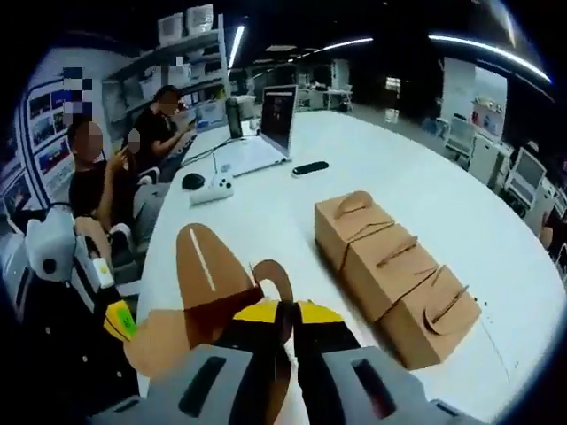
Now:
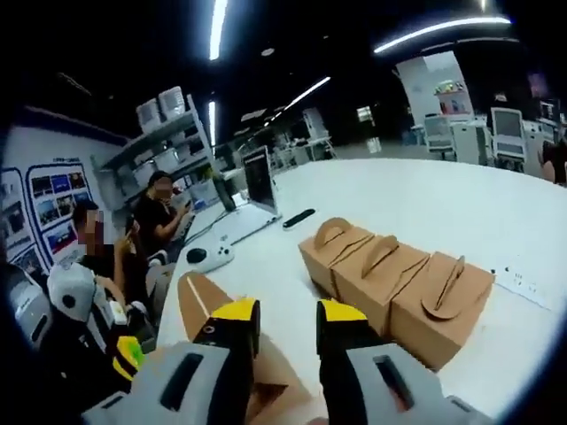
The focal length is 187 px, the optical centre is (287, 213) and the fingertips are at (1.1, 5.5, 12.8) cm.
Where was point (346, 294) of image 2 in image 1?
[353, 272]
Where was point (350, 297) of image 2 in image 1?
[356, 276]
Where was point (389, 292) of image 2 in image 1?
[399, 290]
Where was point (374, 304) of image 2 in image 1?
[382, 295]
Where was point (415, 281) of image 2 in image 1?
[421, 287]
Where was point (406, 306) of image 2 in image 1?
[410, 309]
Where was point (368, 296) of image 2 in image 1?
[380, 286]
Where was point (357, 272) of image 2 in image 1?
[375, 259]
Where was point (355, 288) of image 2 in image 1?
[369, 273]
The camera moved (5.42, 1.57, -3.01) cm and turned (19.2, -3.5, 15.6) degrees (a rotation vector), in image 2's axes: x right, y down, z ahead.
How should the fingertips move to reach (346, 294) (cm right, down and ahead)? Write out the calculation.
Match in image 1: (353, 272)
Lens distortion: small
Corrected for the turn = (353, 272) rotated by (-19.2, 3.5, -15.6) degrees = (405, 327)
Disparity in x = 405 − 346 = 59 px
Pixels from centre = 405 − 287 = 118 px
Depth = (focal length × move right − pixels from centre × move ahead) / disparity = (187 × 5.42 − 118 × (-3.01)) / 59 = (1013.54 − (-355.18)) / 59 = 1368.72 / 59 = 23.2 cm
Right of the camera ≈ 8.1 cm
Down from the camera ≈ 11.1 cm
From the fingertips = (right, down, depth) − fingertips = (8.1, 11.1, 23.2) − (1.1, 5.5, 12.8) = (7.0, 5.6, 10.4) cm
Between the fingers? no
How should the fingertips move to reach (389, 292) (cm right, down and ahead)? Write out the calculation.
Match in image 1: (399, 290)
Lens distortion: too large to triangulate
Estimated depth ≈ 16.0 cm
Right of the camera ≈ 10.5 cm
Down from the camera ≈ 8.1 cm
From the fingertips = (right, down, depth) − fingertips = (10.5, 8.1, 16.0) − (1.1, 5.5, 12.8) = (9.4, 2.6, 3.2) cm
Between the fingers? no
